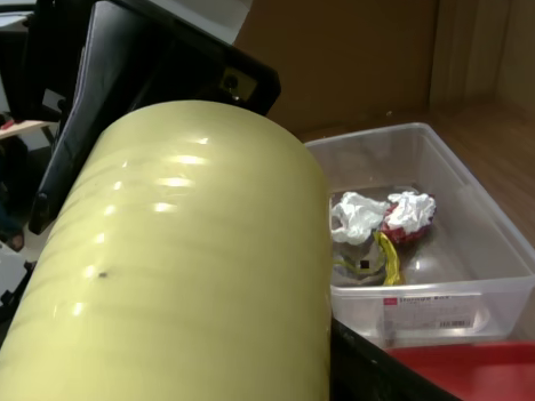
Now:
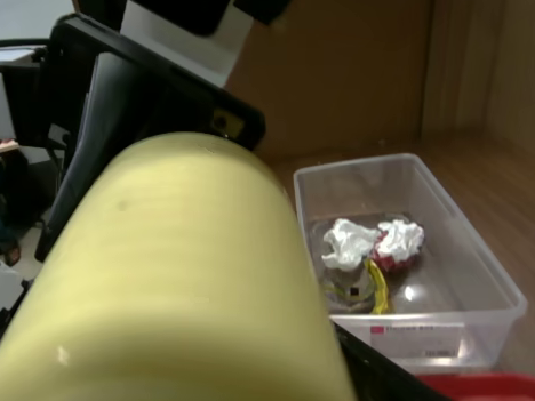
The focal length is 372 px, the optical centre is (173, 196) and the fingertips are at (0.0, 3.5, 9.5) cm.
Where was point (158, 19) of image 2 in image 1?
out of view
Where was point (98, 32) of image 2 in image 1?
out of view
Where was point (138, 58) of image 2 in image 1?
[140, 8]
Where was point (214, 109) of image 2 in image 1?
[224, 67]
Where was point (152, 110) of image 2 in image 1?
[155, 65]
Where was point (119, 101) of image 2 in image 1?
[119, 54]
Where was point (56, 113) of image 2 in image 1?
[50, 77]
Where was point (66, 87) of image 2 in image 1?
[61, 45]
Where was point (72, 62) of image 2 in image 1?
[66, 15]
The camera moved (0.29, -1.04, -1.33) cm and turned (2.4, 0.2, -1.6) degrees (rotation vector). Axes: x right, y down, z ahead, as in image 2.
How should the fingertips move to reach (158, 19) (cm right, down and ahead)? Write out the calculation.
Same point in image 1: out of view, so can't triangulate
Estimated depth ≈ 15.1 cm
Right of the camera = (x - centre x) × depth / focal length = (158 - 173) × 15.1 / 372 = -0.6 cm
Down from the camera = (y - centre y) × depth / focal length = (19 - 196) × 15.1 / 372 = -7.2 cm
From the fingertips = (right, down, depth) - fingertips = (-0.6, -7.2, 15.1) - (0.0, 3.5, 9.5) = (-0.6, -10.7, 5.6) cm
Between the fingers? no
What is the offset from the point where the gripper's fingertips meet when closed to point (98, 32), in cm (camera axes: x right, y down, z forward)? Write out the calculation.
Same point in image 1: out of view, so can't triangulate
Estimated depth ≈ 15.0 cm
Right of the camera = (x - centre x) × depth / focal length = (98 - 173) × 15.0 / 372 = -3.0 cm
Down from the camera = (y - centre y) × depth / focal length = (32 - 196) × 15.0 / 372 = -6.6 cm
From the fingertips = (right, down, depth) - fingertips = (-3.0, -6.6, 15.0) - (0.0, 3.5, 9.5) = (-3.0, -10.1, 5.5) cm
Between the fingers? no
